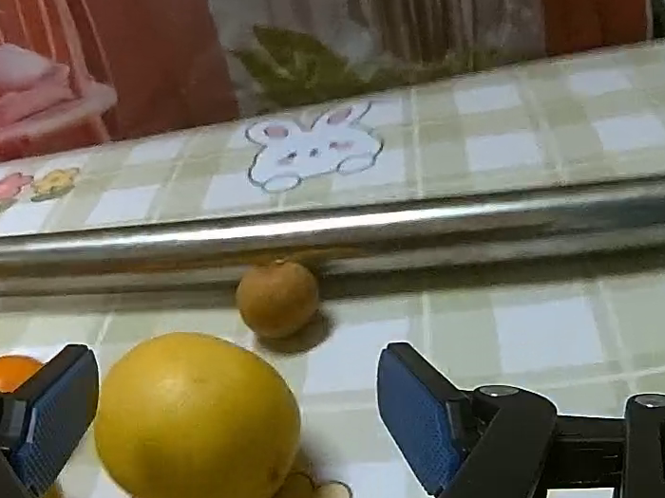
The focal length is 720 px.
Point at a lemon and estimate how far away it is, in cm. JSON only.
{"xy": [196, 425], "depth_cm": 17.9}
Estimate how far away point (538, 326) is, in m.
0.230
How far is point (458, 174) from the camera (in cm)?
32.5
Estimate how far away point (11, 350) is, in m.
0.302
